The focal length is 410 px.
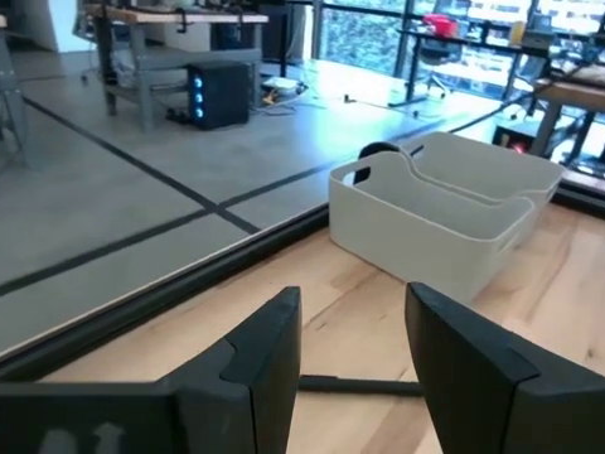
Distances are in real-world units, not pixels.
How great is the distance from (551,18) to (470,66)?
79.7 cm

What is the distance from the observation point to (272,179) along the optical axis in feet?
8.345

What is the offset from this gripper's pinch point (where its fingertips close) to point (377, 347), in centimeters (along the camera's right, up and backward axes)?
(5.0, -8.1, -23.2)

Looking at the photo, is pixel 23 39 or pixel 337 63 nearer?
pixel 337 63

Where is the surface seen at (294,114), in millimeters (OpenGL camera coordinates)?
(-73, 1047, -3807)

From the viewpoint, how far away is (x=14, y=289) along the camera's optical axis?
1.564m

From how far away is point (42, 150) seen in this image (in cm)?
273.4

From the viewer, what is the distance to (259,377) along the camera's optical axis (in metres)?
0.062

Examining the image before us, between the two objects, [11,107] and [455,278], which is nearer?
[455,278]

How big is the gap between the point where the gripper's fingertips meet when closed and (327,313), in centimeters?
27.1

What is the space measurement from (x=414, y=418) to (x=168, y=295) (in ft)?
0.739

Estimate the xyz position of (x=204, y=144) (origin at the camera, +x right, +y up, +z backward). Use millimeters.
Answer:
(-708, 600, -2995)

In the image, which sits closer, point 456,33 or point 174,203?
point 174,203

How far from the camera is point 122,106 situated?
367.9 cm

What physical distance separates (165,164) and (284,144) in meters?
0.893

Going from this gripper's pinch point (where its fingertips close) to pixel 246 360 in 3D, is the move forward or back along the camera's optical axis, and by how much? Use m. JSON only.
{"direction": "back", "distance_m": 0.043}

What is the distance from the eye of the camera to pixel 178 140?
119.65 inches

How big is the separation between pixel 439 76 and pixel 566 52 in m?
1.352

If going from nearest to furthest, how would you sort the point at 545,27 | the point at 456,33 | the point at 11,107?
1. the point at 11,107
2. the point at 545,27
3. the point at 456,33

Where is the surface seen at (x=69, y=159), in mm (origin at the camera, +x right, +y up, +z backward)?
(-1477, 428, -2626)

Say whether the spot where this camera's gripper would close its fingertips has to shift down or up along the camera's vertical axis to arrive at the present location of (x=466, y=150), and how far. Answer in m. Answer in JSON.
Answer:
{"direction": "up", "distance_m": 0.132}

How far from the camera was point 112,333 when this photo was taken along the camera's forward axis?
330 mm

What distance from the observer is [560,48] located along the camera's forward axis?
9.841ft

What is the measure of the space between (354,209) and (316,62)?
505.5cm

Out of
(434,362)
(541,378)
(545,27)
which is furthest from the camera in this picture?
(545,27)

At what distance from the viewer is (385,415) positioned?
0.285 meters

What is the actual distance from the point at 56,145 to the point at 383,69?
3370 millimetres
